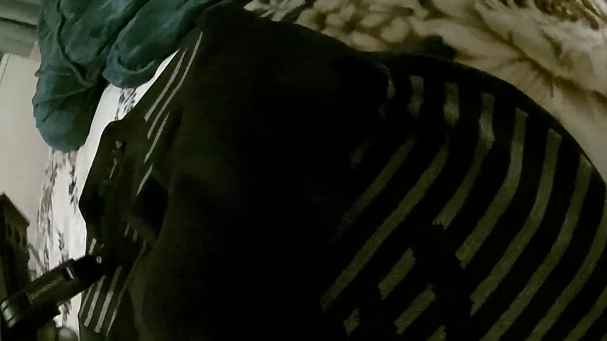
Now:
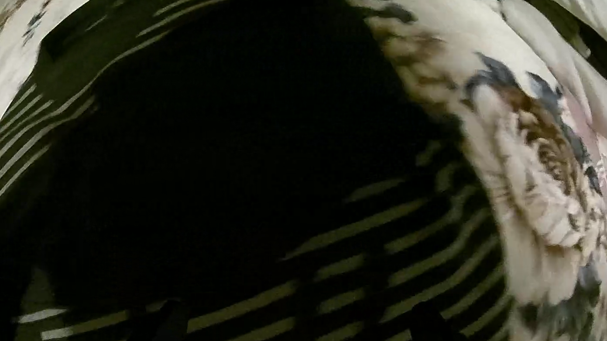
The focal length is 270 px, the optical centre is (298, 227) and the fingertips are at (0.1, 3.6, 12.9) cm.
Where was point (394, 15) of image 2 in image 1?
out of view
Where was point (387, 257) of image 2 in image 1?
[446, 233]
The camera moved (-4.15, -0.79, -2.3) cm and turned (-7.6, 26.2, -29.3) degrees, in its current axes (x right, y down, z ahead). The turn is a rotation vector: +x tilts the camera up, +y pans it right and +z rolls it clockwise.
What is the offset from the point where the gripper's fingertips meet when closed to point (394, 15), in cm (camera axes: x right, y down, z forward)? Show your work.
Same point in image 1: out of view, so can't triangulate
Depth: about 16.9 cm
Right of the camera: about 8.4 cm
Down from the camera: about -18.4 cm
Offset = (right, down, depth) - fingertips = (8.4, -18.4, 16.9) - (0.1, 3.6, 12.9) = (8.3, -22.0, 4.0) cm
Would the fingertips close on that exact spot? no
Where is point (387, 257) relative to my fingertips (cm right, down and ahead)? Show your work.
Same point in image 1: (446, 233)
Lens distortion: large, but it mostly cancels out here
Without the rotation = (446, 233) rotated by (7.6, -26.2, 29.3) degrees = (304, 233)
Disparity in x = 304 - 387 = -83 px
Pixels from centre = 304 - 298 = 6 px
Depth = (focal length * move right - pixels from centre * move ahead) / disparity = (270 * (-4.15) - 6 * (-2.3)) / (-83) = (-1120.5 - (-13.8)) / (-83) = -1106.7 / (-83) = 13.3 cm
Right of the camera: about 4.6 cm
Down from the camera: about 1.6 cm
Offset = (right, down, depth) - fingertips = (4.6, 1.6, 13.3) - (0.1, 3.6, 12.9) = (4.5, -2.0, 0.4) cm
Would the fingertips close on that exact spot? no
